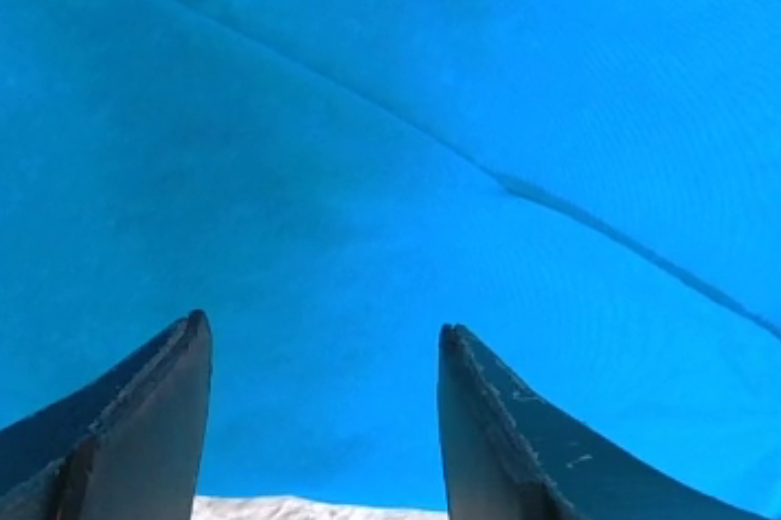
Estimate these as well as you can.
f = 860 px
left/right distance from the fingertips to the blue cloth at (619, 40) 7.4 centimeters right.
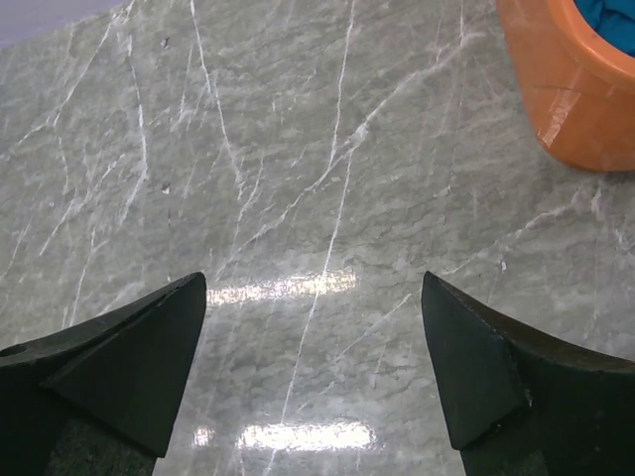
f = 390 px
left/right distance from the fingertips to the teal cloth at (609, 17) 23.5 centimeters right.
